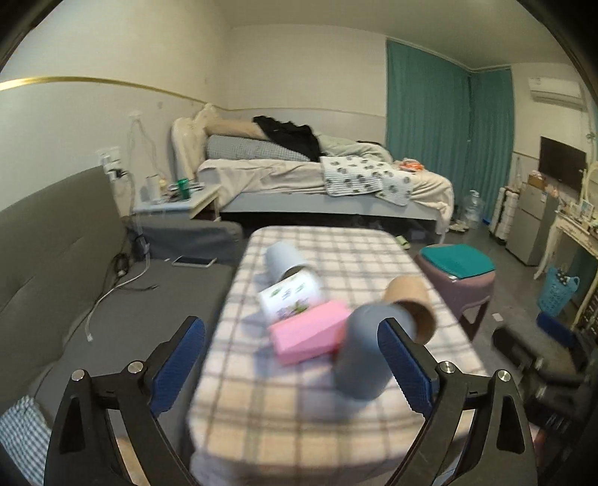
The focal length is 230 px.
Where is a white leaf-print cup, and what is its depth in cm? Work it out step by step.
Location: (290, 297)
Edge pixels: (261, 307), (320, 281)
Apparent size = sqrt((320 - 261)^2 + (307 - 281)^2) = 64 px
Physical size ≈ 8.8 cm
Depth = focal length * physical size / apparent size = 230 * 8.8 / 64 = 31.6 cm
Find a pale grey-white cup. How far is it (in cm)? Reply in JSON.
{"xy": [284, 258], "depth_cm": 36.8}
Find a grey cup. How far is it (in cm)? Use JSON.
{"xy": [364, 351], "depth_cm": 18.2}
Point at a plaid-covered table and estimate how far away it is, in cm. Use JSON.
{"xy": [299, 419], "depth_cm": 19.7}
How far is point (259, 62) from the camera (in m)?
2.12
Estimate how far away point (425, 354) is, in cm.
7.3
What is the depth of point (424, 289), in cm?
28.3
